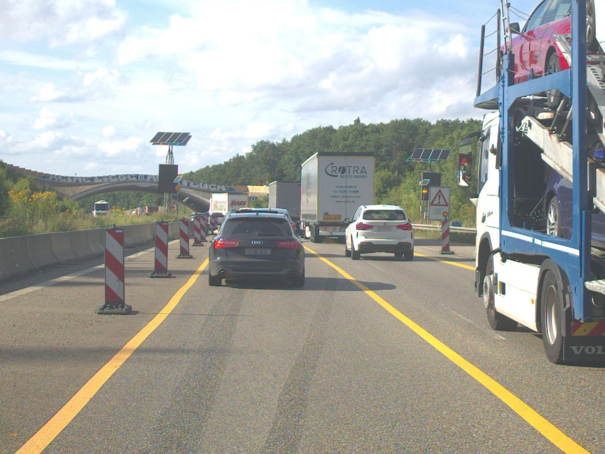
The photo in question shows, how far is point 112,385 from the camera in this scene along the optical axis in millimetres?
11353

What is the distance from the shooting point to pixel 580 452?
8626 mm

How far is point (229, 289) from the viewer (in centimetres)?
2439

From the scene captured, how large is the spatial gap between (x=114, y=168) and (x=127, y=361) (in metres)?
6.54

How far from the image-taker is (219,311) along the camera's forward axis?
19417 millimetres

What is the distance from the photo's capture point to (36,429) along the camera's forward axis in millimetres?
8993

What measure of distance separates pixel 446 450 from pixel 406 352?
596 cm

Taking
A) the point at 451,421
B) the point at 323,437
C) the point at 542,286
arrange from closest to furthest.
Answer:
the point at 323,437 → the point at 451,421 → the point at 542,286

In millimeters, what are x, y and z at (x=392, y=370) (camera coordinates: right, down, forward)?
(853, 1353, 12791)

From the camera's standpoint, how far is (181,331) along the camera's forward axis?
638 inches

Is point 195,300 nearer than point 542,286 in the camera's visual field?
No

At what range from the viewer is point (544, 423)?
9768 mm

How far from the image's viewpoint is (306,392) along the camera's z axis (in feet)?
36.4

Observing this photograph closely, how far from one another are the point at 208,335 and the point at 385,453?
7.63 m

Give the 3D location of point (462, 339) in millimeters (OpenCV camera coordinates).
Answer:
(1881, 1312, 15786)

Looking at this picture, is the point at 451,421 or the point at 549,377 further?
the point at 549,377

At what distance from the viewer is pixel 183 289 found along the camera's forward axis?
943 inches

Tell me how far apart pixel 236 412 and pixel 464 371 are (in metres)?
3.69

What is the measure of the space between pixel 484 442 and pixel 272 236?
16.3m

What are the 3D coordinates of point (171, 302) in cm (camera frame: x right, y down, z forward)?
(-204, 116, 2096)

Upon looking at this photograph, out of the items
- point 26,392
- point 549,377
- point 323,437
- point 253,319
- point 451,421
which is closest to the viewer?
point 323,437

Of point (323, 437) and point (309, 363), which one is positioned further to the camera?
point (309, 363)

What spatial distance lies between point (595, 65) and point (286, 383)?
3.93 m
